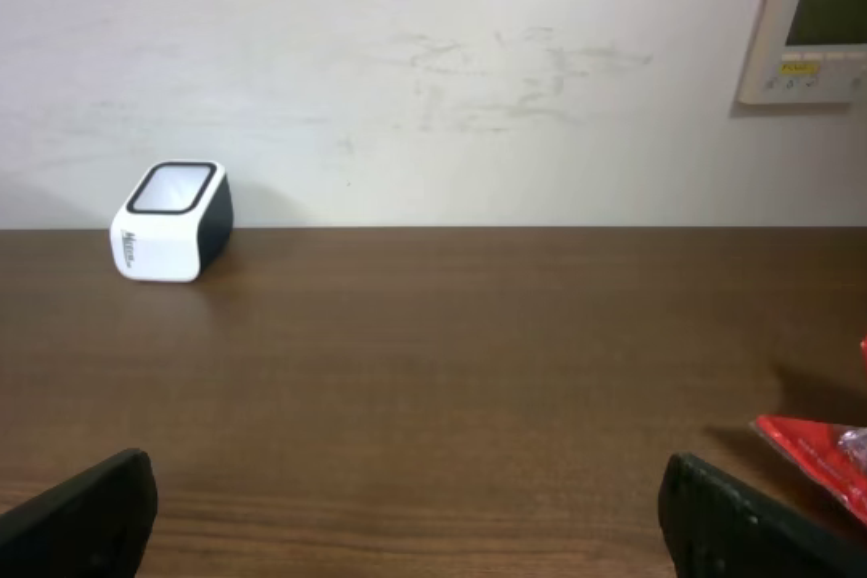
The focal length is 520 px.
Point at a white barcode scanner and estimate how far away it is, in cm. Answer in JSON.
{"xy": [172, 225], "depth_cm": 49.6}
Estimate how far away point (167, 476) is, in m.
0.307
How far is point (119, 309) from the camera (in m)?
0.477
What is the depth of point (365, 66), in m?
0.556
